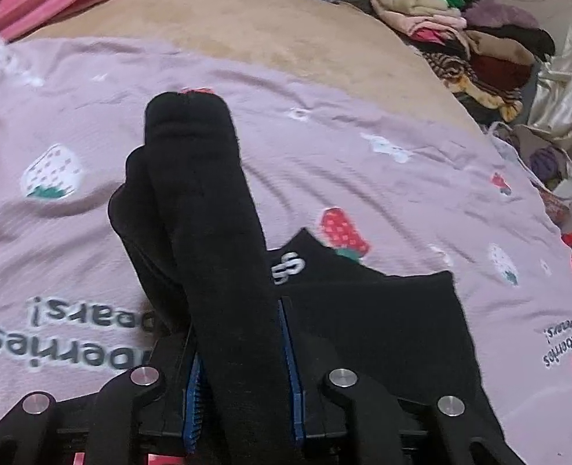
(1) What is the depth value of the spot at (4,217)? Report lengths in cm. Answer in a sentence.
Solution: The depth of the spot at (4,217) is 21.2 centimeters.
(2) Please tell me the depth of the spot at (331,243) as seen from the camera. Report lengths in cm. Answer in a sentence.
Solution: In this image, the depth of the spot at (331,243) is roughly 35.4 centimeters.
(3) which is deeper the spot at (343,307) or the spot at (384,175)
Answer in a sentence.
Solution: Between the spot at (343,307) and the spot at (384,175), the one lying at greater depth is the spot at (384,175).
(4) From the camera, how far is the spot at (361,95)? Report lengths in cm. Answer in a sentence.
Solution: The spot at (361,95) appears at a camera distance of 70.2 centimeters.
(5) Determine whether the spot at (435,66) is positioned at a distance of less than 320 centimeters from the camera. Return a boolean.
Solution: true
(6) Looking at this photo, what's the depth of the spot at (501,129)? Report lengths in cm. Answer in a sentence.
Solution: The camera sees the spot at (501,129) at a depth of 147.3 centimeters.
